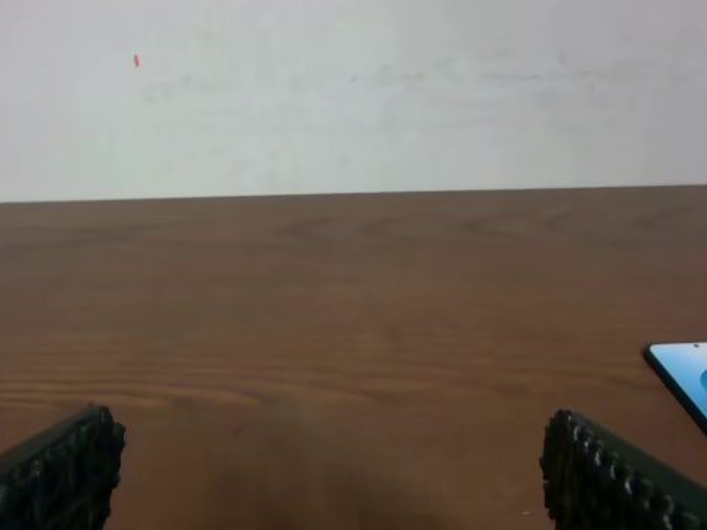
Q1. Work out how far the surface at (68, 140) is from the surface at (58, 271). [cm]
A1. 20.6 centimeters

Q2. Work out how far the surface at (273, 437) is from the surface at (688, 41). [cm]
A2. 62.4 centimeters

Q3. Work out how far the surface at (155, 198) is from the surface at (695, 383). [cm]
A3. 58.0 centimeters

